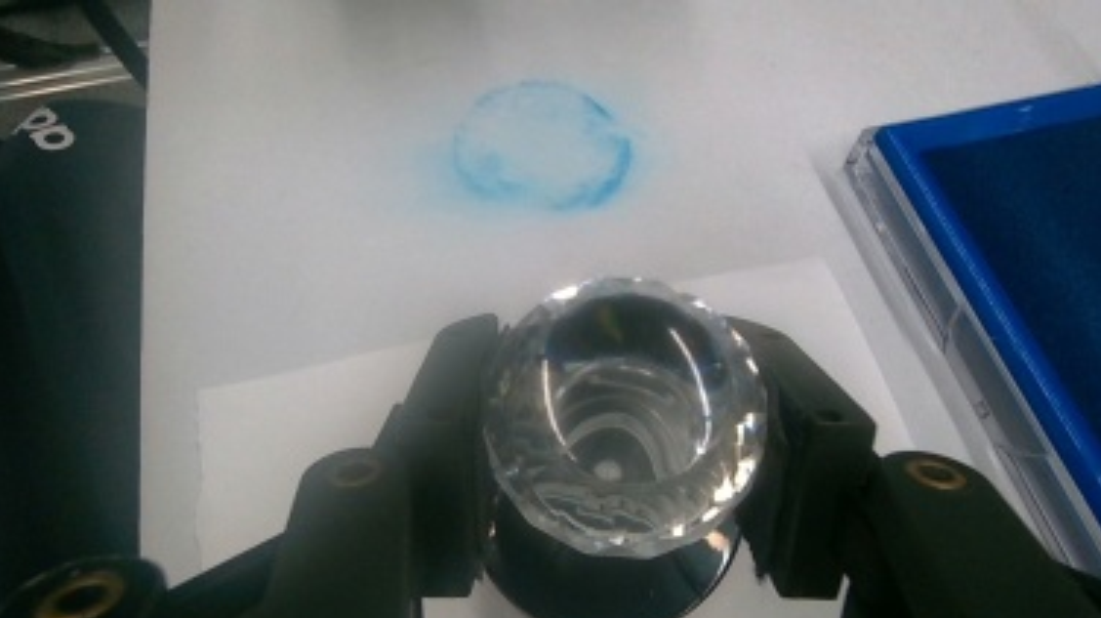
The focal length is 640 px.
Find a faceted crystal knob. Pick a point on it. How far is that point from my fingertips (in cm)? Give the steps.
Where the fingertips would meet: pixel (605, 388), depth ≈ 11.2 cm
Faceted crystal knob: pixel (622, 414), depth ≈ 8.8 cm
Forward = object depth - fingertip depth = 8.8 - 11.2 = -2.4 cm
Right of the fingertips ≈ 0.0 cm
Down from the fingertips ≈ 0.2 cm
Total distance = √(forward² + right² + down²) = √((-2.4)² + 0.0² + 0.2²) = 2.4 cm
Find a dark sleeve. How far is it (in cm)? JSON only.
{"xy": [42, 212], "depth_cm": 19.6}
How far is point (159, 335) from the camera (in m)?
0.150
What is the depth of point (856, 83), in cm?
18.3
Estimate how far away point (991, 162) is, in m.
0.154
